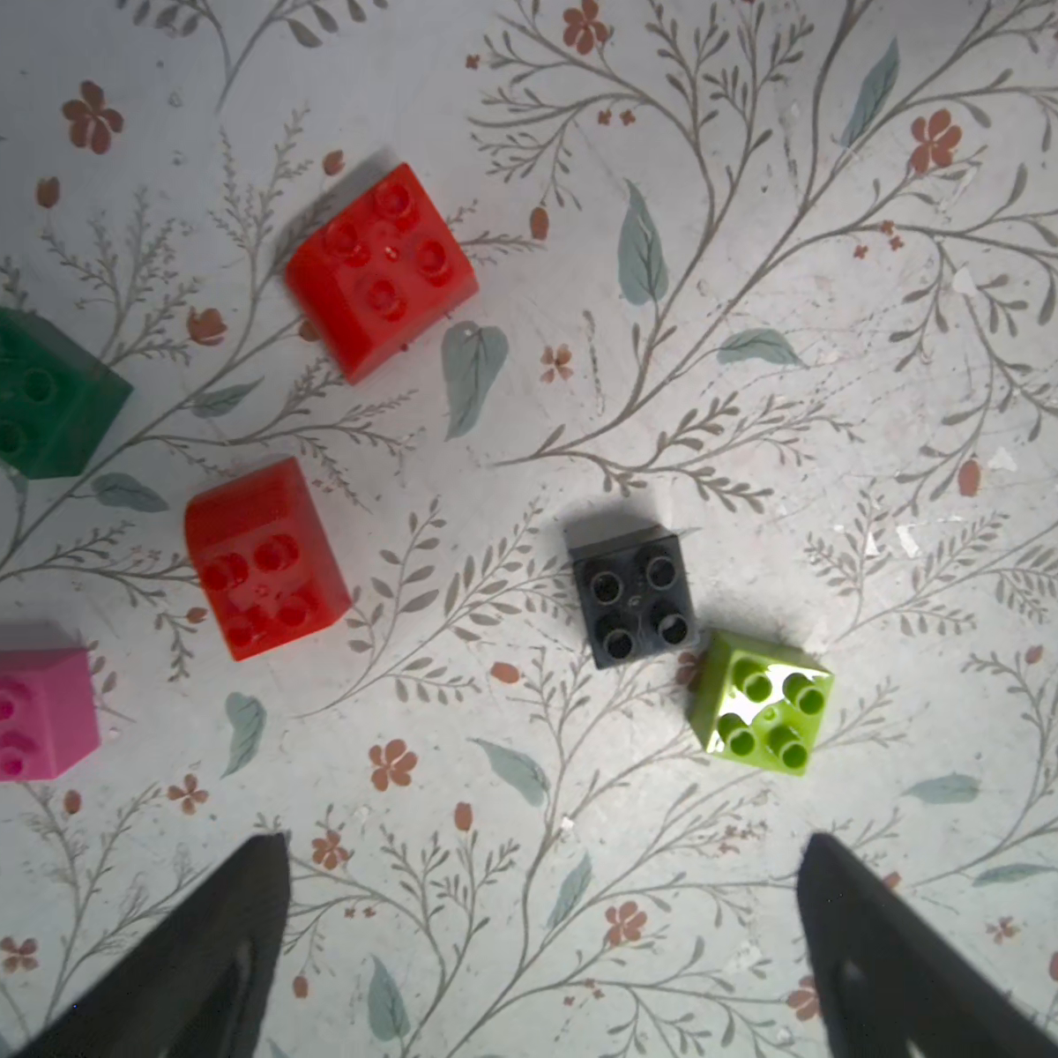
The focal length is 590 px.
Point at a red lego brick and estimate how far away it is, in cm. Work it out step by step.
Position in the image: (381, 273)
Edge pixels: (314, 324), (446, 223)
Size in the image = √((446 − 314)² + (324 − 223)²) = 166 px
Physical size ≈ 4.4 cm
Distance from the camera = focal length × physical size ÷ size in the image = 590 × 4.4 ÷ 166 = 15.6 cm
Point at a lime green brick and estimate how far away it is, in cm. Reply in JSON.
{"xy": [763, 692], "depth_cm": 17.1}
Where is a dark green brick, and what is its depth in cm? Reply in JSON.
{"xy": [28, 391], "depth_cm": 15.7}
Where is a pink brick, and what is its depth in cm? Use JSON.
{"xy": [11, 703], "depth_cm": 16.9}
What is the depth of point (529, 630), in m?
0.190
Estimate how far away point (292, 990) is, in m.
0.204
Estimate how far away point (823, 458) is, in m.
0.184
